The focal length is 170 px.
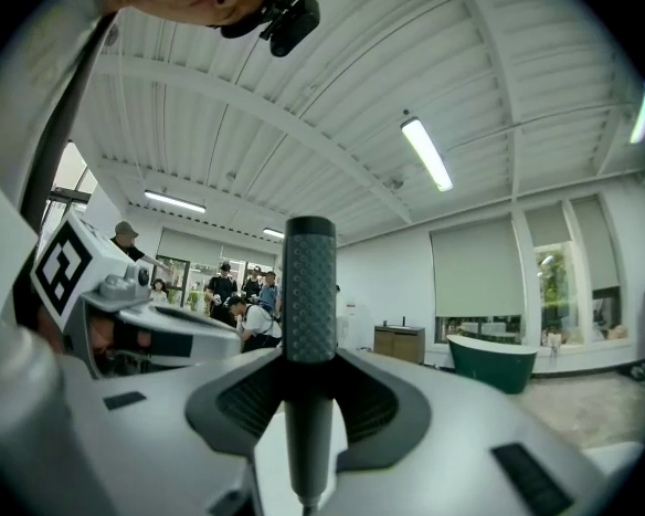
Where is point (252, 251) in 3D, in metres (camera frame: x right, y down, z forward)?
(-2.048, -0.204, 4.638)

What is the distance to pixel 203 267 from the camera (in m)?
3.855

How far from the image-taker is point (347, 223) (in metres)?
3.739

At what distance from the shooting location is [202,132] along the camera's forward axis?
1.451m

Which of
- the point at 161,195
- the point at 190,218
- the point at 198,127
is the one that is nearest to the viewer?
the point at 198,127

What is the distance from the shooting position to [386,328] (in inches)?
102.84

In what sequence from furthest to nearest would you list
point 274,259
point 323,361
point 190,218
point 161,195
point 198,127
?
1. point 274,259
2. point 190,218
3. point 161,195
4. point 198,127
5. point 323,361

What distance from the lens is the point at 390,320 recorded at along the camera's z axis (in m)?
3.207

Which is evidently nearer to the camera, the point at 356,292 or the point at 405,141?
the point at 405,141

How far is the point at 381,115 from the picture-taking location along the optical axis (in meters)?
1.361

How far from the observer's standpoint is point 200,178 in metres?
2.239

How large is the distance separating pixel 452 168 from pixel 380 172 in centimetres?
102.6

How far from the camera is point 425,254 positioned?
3006 mm

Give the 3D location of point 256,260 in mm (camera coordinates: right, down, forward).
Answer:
(-1928, 58, 4681)

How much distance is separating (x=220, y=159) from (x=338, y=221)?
2551 mm

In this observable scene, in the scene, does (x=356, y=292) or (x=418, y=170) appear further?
(x=356, y=292)

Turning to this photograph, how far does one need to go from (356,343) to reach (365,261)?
1920 millimetres

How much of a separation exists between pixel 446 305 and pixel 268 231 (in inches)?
146.26

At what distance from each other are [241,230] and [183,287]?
2195mm

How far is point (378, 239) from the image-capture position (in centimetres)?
385.5

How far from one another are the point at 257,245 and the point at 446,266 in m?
4.648

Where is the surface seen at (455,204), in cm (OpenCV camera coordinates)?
(232.1, -93.3, 245.4)
